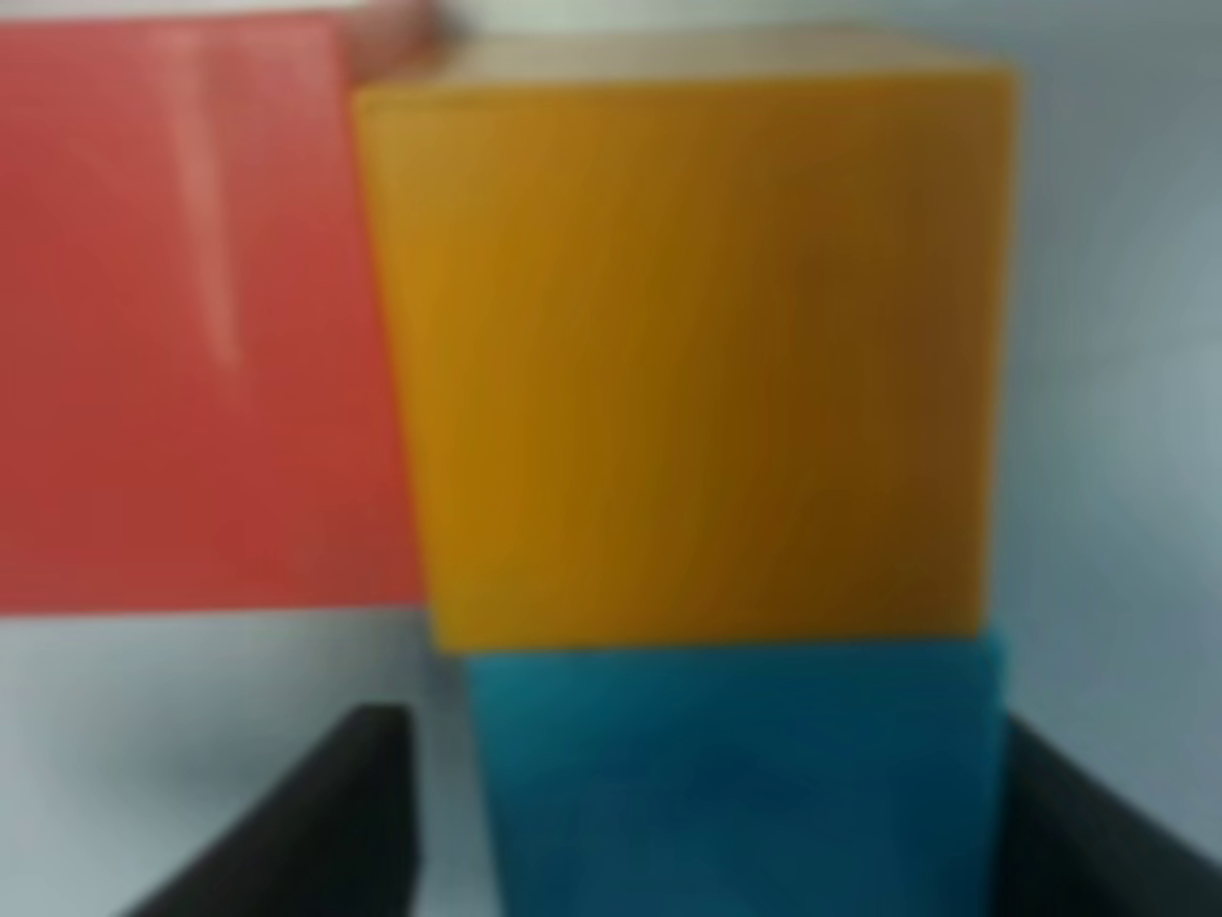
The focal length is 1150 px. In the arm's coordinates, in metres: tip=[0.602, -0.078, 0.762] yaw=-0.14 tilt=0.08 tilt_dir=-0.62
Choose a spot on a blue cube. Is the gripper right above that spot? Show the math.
Blue cube: pixel (736, 772)
Going straight down, the gripper lands at: (651, 761)
Gap right in the picture ≈ 0.004 m
Gap up in the picture ≈ 0.013 m
Picture right, in the arm's axes = (cos(yaw), sin(yaw)) = (cos(-0.14), sin(-0.14)) = (0.990, -0.140)
Picture up, in the arm's axes = (-sin(yaw), cos(yaw)) = (0.140, 0.990)
Move = gap right × picture right + gap up × picture up = 0.004 × (0.990, -0.140) + 0.013 × (0.140, 0.990) = (0.006, 0.012) m
Goal = tip + move = (0.602, -0.078) + (0.006, 0.012) = (0.608, -0.066) m
Length of the move = √(0.006² + 0.012²) = 0.013 m
Lined up (within 0.02 m)? 0.013 < 0.02, so yes
